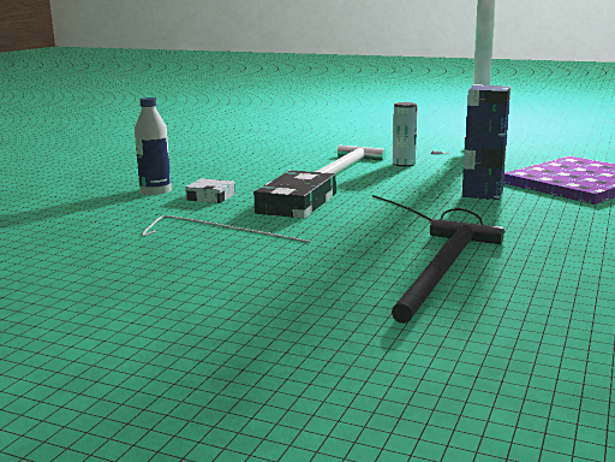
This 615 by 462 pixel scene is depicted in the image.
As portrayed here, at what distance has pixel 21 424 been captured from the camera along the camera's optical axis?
663 mm

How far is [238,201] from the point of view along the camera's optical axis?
1.344m

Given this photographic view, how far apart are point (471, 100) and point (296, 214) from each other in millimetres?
377

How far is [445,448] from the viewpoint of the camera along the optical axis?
2.015 feet

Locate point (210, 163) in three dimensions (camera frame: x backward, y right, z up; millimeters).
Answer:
(-1645, -218, 153)

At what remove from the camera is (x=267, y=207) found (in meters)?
1.256

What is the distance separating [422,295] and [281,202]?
0.431 metres

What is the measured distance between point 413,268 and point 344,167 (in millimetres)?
570

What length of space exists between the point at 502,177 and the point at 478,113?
0.443ft

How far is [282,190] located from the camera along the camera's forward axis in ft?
4.124

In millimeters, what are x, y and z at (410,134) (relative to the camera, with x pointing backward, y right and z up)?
(-1559, 221, 208)

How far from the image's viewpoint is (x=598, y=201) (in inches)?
51.05

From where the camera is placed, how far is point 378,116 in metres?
2.214

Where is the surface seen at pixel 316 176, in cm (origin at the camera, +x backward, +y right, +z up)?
(-135.0, 1.7, 10.1)

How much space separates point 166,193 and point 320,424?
33.18 inches

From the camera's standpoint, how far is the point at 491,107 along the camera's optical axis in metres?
1.284

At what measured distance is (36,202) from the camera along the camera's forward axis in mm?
1356

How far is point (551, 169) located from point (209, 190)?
0.688m
